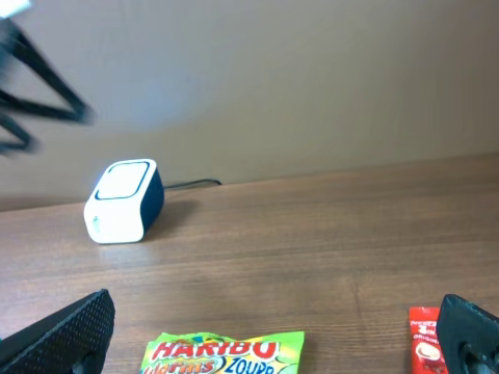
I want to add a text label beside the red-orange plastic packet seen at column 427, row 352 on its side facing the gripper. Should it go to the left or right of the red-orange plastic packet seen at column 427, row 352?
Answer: Left.
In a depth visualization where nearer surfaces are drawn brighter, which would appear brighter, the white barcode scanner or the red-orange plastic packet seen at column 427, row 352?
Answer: The red-orange plastic packet.
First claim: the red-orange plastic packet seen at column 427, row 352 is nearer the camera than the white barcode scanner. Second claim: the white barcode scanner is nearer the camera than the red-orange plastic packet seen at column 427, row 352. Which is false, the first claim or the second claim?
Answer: The second claim.
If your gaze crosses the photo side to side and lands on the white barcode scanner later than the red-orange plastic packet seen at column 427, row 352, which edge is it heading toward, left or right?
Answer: Left.
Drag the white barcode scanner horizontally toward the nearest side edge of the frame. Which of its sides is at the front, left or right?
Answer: Left.
